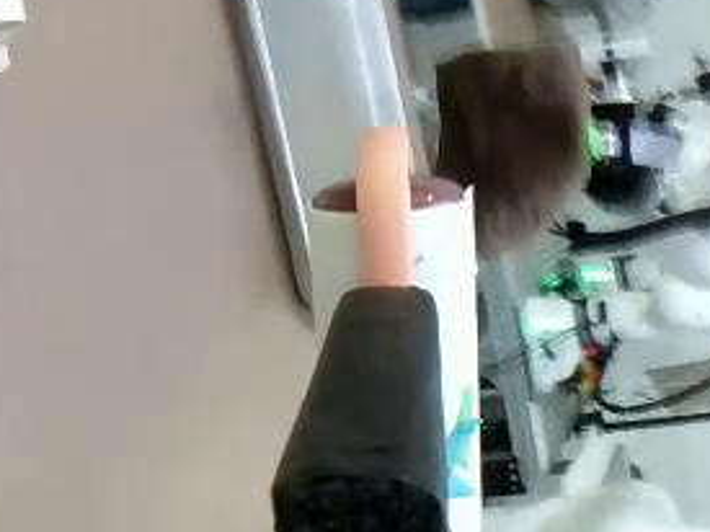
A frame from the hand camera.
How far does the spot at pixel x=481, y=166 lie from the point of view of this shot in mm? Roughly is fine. Around 651 millimeters
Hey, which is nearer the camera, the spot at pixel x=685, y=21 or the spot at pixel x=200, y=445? The spot at pixel x=200, y=445
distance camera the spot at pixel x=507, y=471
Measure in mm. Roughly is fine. Around 2327 millimeters
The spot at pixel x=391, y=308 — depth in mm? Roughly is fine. Around 141 millimeters
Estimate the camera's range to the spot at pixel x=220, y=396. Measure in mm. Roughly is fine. Around 661 millimeters
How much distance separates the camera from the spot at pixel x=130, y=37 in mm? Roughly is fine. Around 622 millimeters
